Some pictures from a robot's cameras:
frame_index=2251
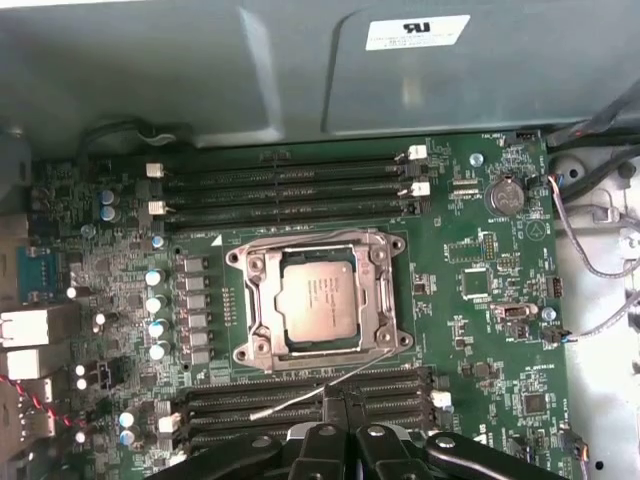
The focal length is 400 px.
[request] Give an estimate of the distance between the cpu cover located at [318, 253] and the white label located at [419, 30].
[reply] In the real scene, the cpu cover located at [318, 253] and the white label located at [419, 30] are separated by 13.0 centimeters, point to point.
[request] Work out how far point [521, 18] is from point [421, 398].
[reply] As the crow flies, point [521, 18] to point [421, 398] is 18.8 centimeters.
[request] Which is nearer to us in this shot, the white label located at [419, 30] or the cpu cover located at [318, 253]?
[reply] Of the white label located at [419, 30] and the cpu cover located at [318, 253], the one in front from the camera's view is the white label.
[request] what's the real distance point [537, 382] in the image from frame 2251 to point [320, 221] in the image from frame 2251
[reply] The vector from point [537, 382] in the image from frame 2251 to point [320, 221] in the image from frame 2251 has a length of 16.0 centimeters.
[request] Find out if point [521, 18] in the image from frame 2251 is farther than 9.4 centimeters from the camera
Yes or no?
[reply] Yes.
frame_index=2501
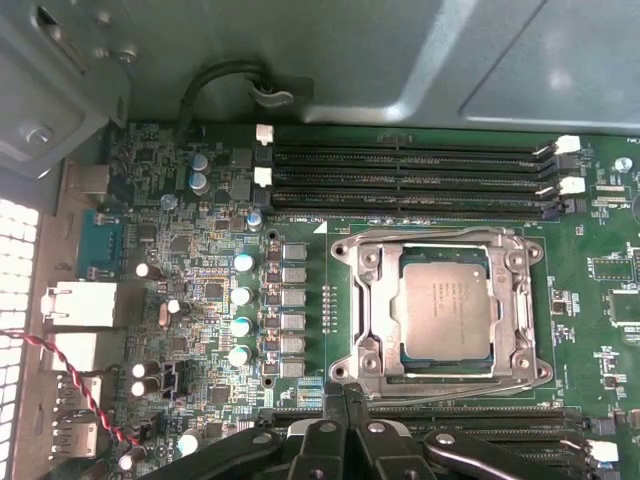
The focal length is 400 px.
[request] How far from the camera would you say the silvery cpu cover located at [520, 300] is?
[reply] Measured from the camera, the silvery cpu cover located at [520, 300] is 18.1 centimeters away.
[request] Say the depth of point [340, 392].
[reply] The z-distance from the camera to point [340, 392] is 14.3 centimeters.
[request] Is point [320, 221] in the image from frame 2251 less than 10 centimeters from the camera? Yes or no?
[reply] No.
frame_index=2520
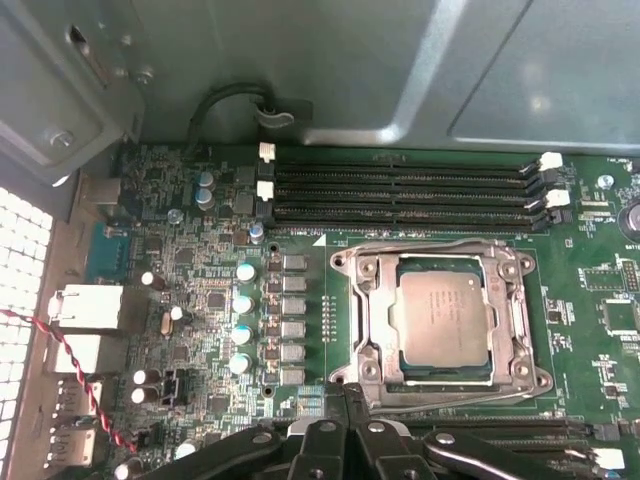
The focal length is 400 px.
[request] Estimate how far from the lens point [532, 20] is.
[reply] In camera coordinates, point [532, 20] has a depth of 13.5 centimeters.
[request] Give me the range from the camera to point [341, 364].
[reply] Point [341, 364] appears at a camera distance of 18.0 centimeters.
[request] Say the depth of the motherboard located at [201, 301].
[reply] The motherboard located at [201, 301] has a depth from the camera of 18.6 centimeters.
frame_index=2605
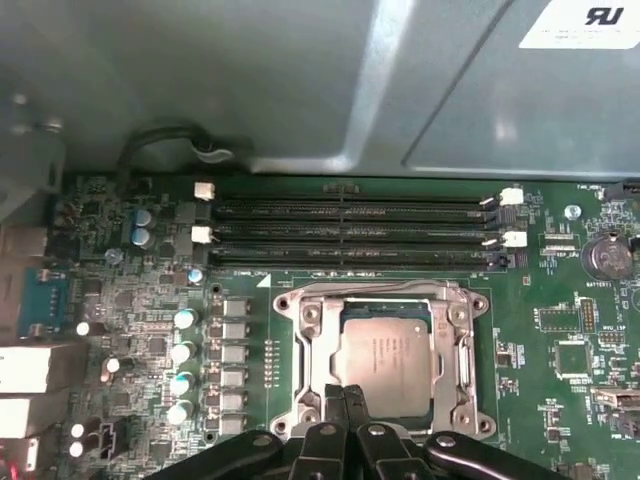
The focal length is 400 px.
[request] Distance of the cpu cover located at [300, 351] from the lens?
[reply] The camera depth at the cpu cover located at [300, 351] is 18.1 centimeters.
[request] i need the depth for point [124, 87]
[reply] Looking through the camera, point [124, 87] is about 12.9 centimeters away.
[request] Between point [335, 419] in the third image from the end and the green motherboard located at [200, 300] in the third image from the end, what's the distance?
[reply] The green motherboard located at [200, 300] in the third image from the end lies at a distance from point [335, 419] in the third image from the end of about 8.9 centimeters.
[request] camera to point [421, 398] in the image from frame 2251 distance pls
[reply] From the lens, point [421, 398] in the image from frame 2251 is about 22.3 centimeters away.
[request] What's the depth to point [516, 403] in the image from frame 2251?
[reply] The z-distance from the camera to point [516, 403] in the image from frame 2251 is 23.2 centimeters.
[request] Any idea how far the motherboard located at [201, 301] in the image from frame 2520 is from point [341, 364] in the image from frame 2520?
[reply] From the motherboard located at [201, 301] in the image from frame 2520 to point [341, 364] in the image from frame 2520 it is 7.2 centimeters.
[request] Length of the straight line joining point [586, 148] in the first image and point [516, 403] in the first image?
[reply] Point [586, 148] in the first image and point [516, 403] in the first image sit about 16.9 centimeters from each other.
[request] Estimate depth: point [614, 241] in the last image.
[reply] Point [614, 241] in the last image sits 19.3 centimeters from the camera.
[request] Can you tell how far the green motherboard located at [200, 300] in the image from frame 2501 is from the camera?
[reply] From the lens, the green motherboard located at [200, 300] in the image from frame 2501 is about 18.1 centimeters away.
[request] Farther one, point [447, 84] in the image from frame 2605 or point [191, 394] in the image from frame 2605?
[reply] Comparing point [447, 84] in the image from frame 2605 with point [191, 394] in the image from frame 2605, the object at greater depth is point [191, 394] in the image from frame 2605.
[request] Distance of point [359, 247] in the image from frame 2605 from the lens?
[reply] Looking through the camera, point [359, 247] in the image from frame 2605 is about 19.1 centimeters away.
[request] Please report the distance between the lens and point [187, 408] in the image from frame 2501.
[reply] In camera coordinates, point [187, 408] in the image from frame 2501 has a depth of 17.3 centimeters.
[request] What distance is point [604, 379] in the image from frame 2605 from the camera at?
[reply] From where the picture was taken, point [604, 379] in the image from frame 2605 is about 18.8 centimeters away.
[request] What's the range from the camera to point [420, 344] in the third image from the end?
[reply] From the lens, point [420, 344] in the third image from the end is about 17.4 centimeters away.
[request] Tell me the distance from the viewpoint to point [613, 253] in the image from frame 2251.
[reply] Looking through the camera, point [613, 253] in the image from frame 2251 is about 25.2 centimeters away.
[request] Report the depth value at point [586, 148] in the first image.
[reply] The picture puts point [586, 148] in the first image at a depth of 25.6 centimeters.
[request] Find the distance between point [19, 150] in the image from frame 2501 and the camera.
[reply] Point [19, 150] in the image from frame 2501 appears at a camera distance of 12.1 centimeters.
